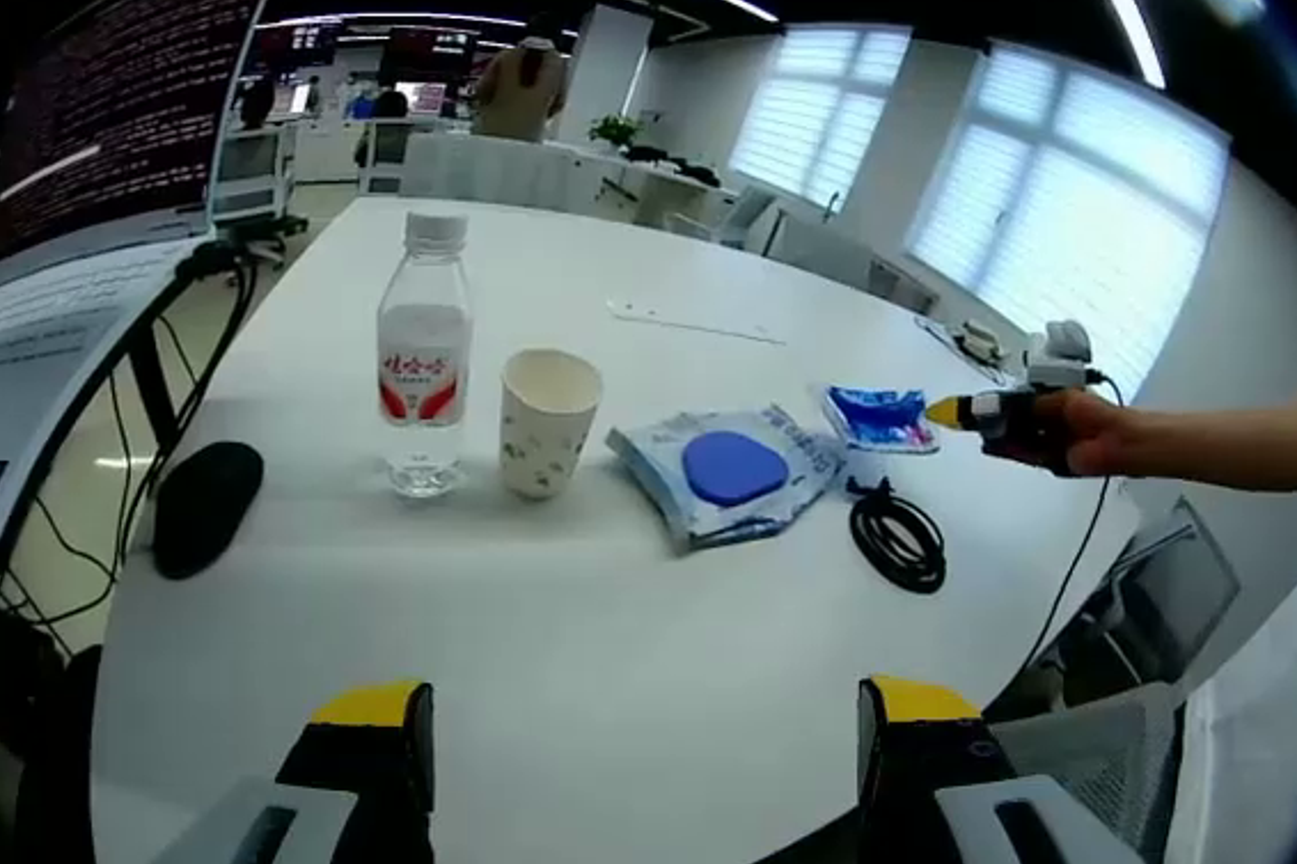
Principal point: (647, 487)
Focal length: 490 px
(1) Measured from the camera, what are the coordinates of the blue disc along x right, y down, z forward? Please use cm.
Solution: (6.9, -0.6, 38.8)
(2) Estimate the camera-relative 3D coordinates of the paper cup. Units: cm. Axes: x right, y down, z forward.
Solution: (-5.9, -5.6, 29.9)
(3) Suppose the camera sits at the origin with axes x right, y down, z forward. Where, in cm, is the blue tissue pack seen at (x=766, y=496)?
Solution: (9.7, 1.6, 38.7)
